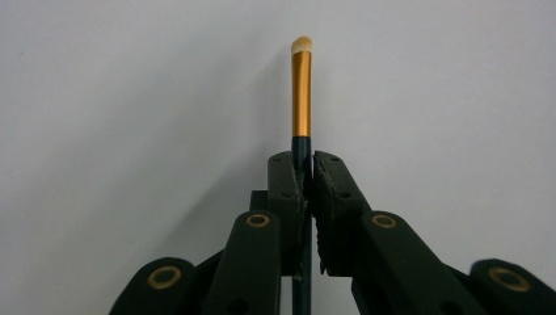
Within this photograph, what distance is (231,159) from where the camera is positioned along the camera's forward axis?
0.421ft

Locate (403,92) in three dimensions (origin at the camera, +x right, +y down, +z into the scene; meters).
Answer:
(0.063, -0.032, 0.141)

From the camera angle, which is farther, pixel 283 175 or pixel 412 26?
pixel 412 26

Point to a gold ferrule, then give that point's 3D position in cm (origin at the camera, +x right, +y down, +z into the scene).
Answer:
(300, 84), at (0.8, -2.3, 9.2)

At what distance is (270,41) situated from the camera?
143 millimetres

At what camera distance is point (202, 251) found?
0.119 m

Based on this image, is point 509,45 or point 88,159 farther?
point 509,45

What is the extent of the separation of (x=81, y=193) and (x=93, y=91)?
4.8 cm

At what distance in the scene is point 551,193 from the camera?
0.442ft

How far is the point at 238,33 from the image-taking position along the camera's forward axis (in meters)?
0.143

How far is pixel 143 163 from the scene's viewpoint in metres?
0.126

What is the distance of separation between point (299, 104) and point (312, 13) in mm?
82

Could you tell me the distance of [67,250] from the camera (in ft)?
0.380

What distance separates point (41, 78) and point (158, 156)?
0.068m

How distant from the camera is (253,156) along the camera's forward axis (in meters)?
0.129

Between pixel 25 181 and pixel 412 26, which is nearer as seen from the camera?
pixel 25 181

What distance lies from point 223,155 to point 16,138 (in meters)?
0.092

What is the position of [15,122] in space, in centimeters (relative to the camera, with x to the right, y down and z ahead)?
(-11.7, -1.5, 12.6)
